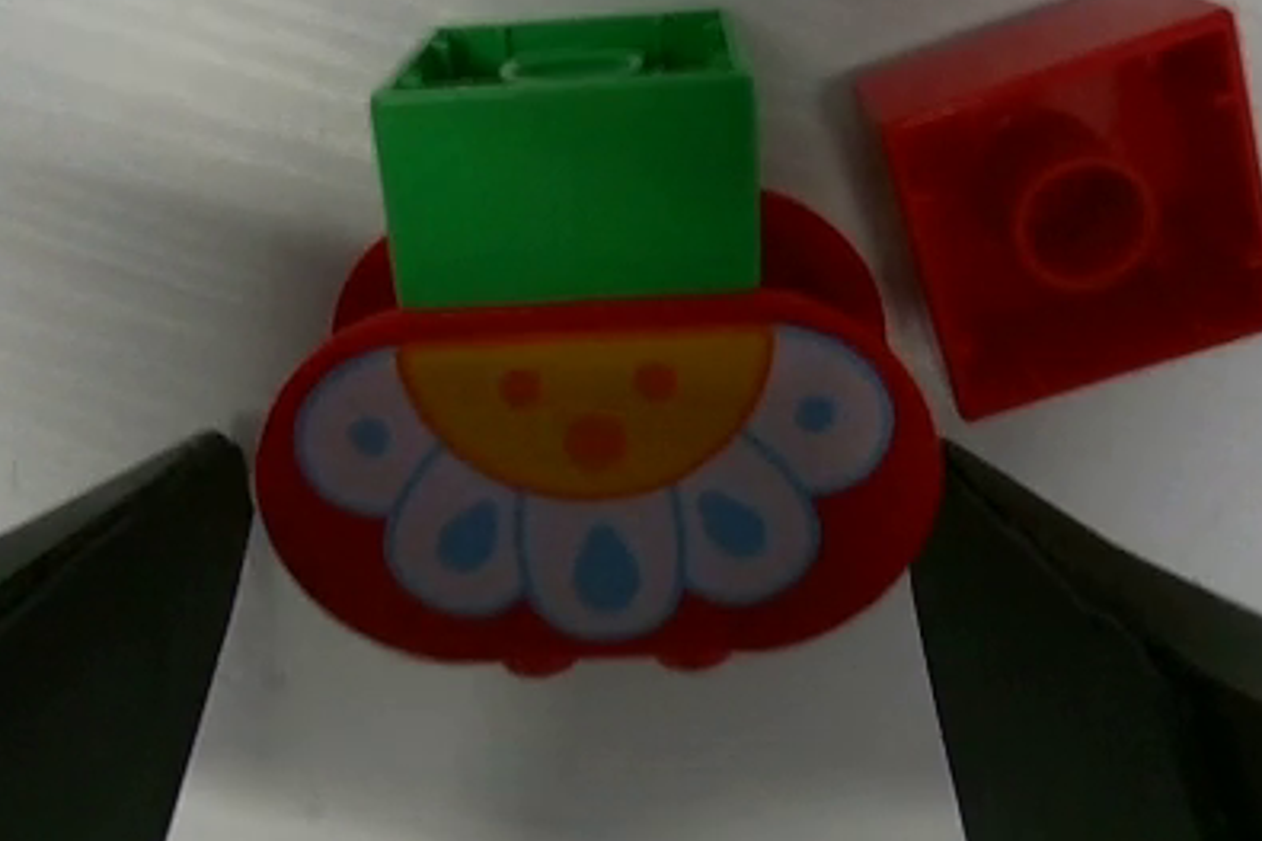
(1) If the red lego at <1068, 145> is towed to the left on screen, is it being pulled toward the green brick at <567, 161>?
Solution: yes
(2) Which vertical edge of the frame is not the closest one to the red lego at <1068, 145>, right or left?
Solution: left
